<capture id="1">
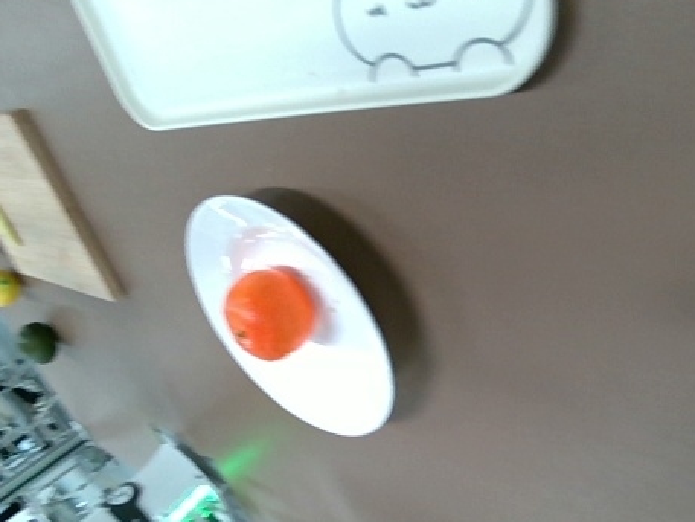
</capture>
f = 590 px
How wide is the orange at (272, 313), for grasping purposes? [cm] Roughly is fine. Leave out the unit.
7
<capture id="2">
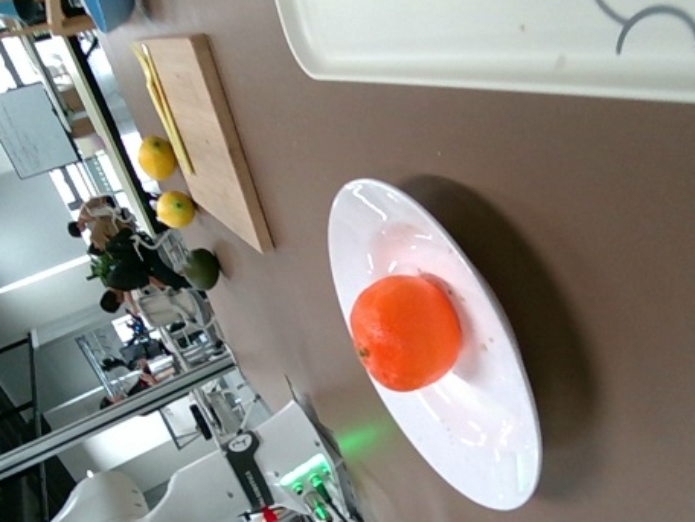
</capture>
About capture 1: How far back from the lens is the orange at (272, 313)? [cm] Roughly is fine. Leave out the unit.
44
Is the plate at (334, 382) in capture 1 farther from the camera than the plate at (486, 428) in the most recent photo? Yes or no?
Yes
